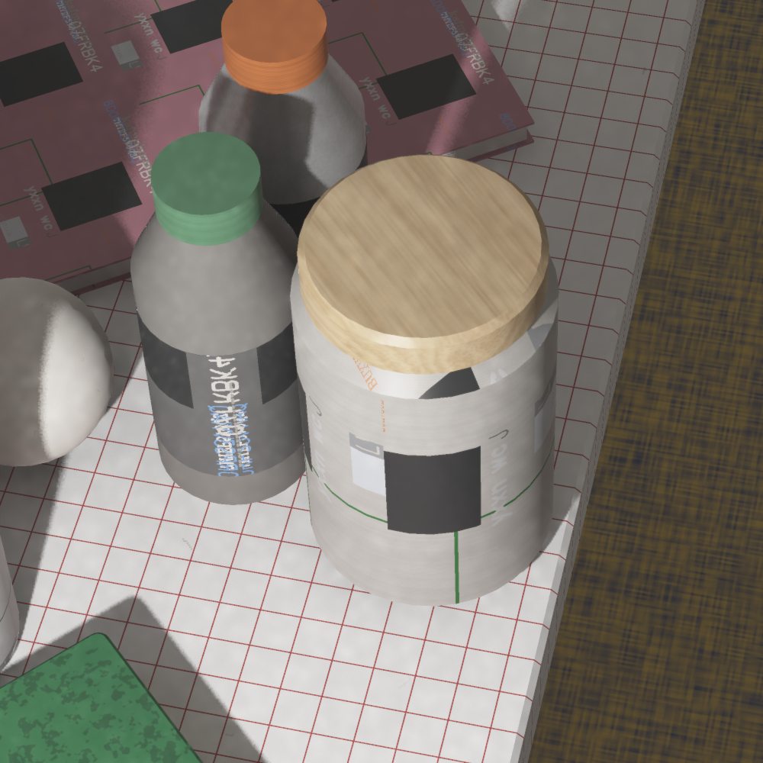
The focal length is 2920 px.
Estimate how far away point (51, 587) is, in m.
0.864
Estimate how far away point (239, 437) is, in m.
0.853
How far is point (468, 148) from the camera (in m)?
0.955
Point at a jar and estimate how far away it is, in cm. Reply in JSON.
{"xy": [426, 378], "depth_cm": 76.8}
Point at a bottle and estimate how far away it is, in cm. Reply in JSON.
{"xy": [219, 323], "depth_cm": 81.1}
